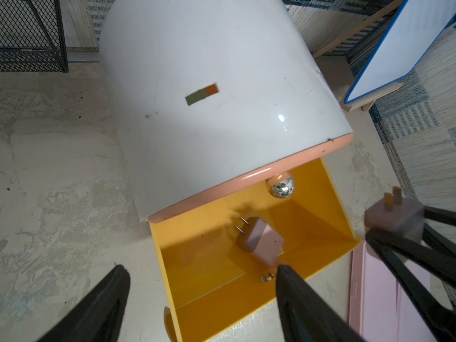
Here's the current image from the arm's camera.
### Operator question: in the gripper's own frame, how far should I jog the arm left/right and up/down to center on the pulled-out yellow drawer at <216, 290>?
Right: 14 millimetres; down: 141 millimetres

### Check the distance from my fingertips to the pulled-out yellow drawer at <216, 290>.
About 163 millimetres

